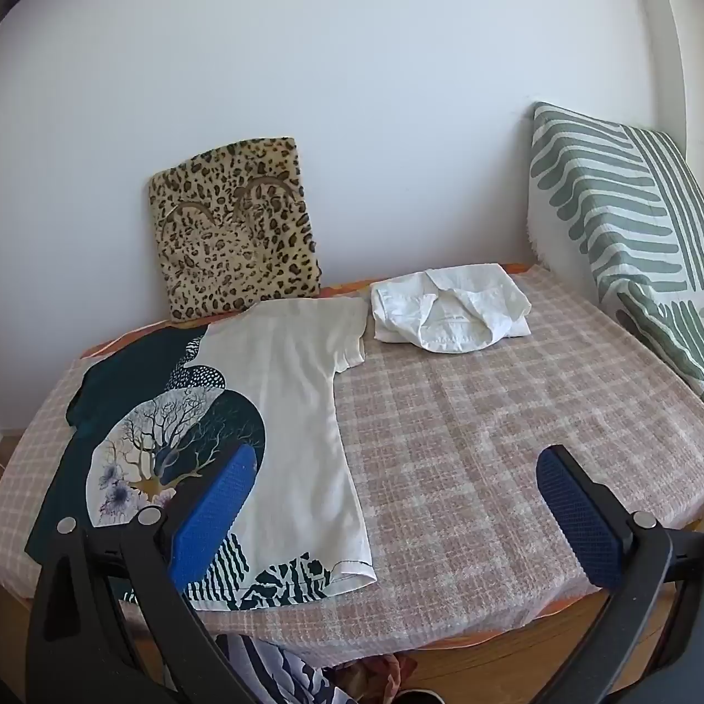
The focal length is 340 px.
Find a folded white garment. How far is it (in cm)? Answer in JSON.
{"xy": [447, 310], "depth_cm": 48.4}
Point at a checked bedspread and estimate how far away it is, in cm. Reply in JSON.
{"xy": [475, 414], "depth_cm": 34.8}
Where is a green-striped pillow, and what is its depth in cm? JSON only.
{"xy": [640, 221], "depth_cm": 58.7}
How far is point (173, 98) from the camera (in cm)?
48.5
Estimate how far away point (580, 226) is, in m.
0.628
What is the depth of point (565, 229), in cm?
66.5
